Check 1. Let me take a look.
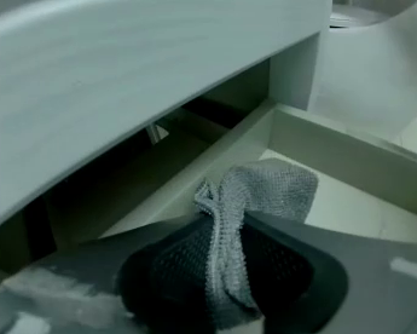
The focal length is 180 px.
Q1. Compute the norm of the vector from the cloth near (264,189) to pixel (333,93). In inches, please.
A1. 18 in

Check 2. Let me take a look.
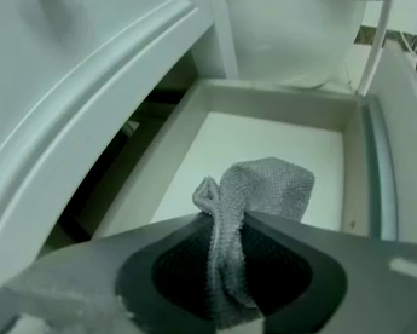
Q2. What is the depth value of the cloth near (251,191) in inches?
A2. 5 in

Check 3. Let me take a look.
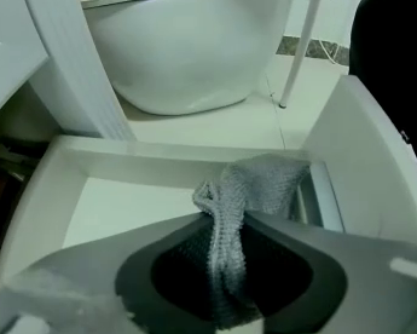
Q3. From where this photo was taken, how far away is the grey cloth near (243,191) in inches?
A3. 5 in

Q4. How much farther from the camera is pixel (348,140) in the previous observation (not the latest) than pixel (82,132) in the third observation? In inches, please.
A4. 1 in

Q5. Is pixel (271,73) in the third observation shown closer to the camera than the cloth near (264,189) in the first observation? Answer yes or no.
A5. no

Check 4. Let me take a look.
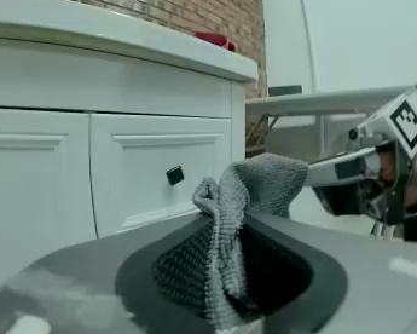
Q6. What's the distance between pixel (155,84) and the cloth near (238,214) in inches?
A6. 11 in

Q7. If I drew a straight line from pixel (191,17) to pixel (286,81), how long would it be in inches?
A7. 32 in

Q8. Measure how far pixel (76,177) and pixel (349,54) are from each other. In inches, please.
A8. 56 in

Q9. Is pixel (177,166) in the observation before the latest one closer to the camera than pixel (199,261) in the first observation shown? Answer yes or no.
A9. no

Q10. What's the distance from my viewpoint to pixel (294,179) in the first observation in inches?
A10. 5 in

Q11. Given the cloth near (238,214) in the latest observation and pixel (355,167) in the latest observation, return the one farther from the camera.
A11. pixel (355,167) in the latest observation

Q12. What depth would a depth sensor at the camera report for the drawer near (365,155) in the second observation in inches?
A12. 6 in

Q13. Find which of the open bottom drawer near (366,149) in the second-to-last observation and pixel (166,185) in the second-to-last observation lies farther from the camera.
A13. pixel (166,185) in the second-to-last observation

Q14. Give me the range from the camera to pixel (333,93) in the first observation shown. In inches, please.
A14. 16 in

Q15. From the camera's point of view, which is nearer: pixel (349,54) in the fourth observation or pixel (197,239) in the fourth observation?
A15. pixel (197,239) in the fourth observation

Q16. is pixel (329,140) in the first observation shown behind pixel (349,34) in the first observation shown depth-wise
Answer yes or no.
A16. no

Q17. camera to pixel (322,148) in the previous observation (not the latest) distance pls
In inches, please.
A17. 5 in

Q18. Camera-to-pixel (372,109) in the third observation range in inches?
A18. 3 in

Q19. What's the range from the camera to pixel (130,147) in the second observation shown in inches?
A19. 16 in

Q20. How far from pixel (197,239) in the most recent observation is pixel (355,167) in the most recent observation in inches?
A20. 8 in

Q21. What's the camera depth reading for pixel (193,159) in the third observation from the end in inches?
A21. 10 in

